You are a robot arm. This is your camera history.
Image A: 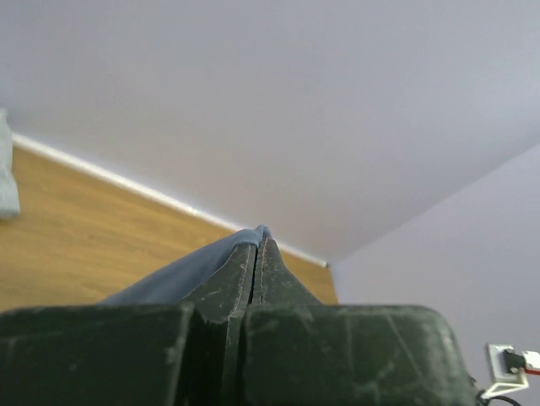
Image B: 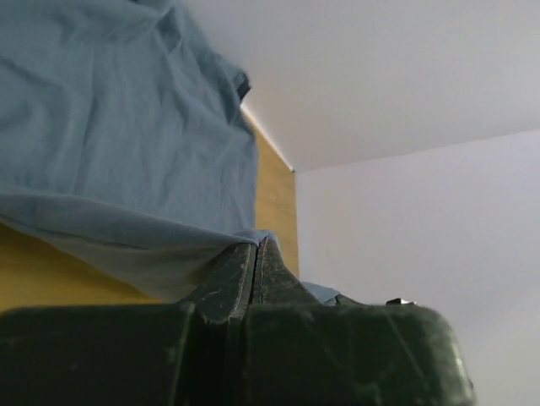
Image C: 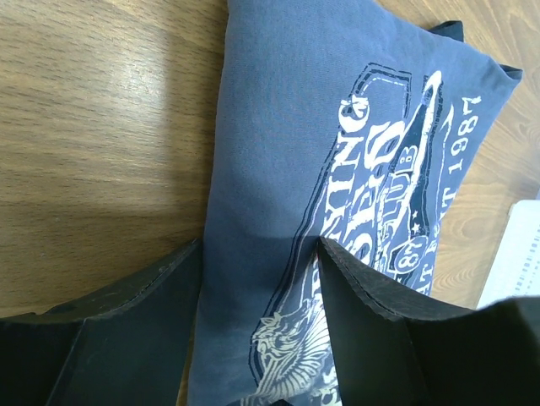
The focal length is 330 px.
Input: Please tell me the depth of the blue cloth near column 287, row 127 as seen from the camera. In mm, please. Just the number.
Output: 125
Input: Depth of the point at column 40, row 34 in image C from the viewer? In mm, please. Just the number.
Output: 96
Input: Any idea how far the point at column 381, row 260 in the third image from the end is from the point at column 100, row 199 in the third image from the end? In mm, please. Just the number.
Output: 796
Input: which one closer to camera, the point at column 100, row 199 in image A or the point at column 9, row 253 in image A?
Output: point at column 9, row 253 in image A
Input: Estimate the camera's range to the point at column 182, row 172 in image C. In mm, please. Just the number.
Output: 138
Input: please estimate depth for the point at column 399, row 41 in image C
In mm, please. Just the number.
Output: 155
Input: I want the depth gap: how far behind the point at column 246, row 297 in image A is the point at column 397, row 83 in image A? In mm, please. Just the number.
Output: 538
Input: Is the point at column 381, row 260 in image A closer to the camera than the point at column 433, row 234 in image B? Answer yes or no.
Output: No
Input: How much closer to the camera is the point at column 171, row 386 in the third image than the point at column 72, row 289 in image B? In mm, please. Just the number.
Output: 183
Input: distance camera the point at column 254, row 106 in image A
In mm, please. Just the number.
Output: 616
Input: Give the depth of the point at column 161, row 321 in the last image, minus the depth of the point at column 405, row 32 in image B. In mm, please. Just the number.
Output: -448
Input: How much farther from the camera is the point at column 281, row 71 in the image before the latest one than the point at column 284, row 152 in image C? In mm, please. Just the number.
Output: 495
